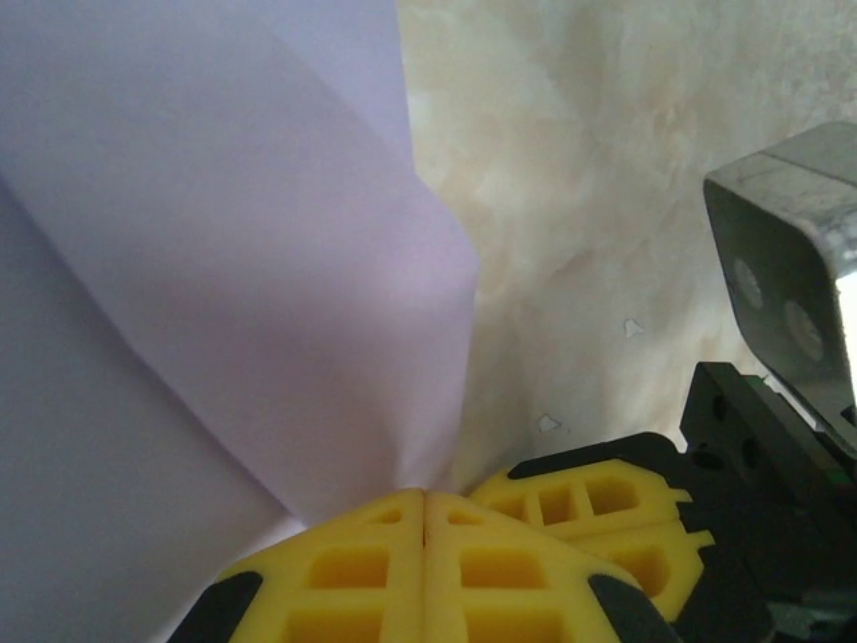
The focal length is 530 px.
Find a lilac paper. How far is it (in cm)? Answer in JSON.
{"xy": [269, 253], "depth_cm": 8.4}
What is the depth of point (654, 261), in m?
0.18
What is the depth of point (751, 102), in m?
0.22
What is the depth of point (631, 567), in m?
0.10
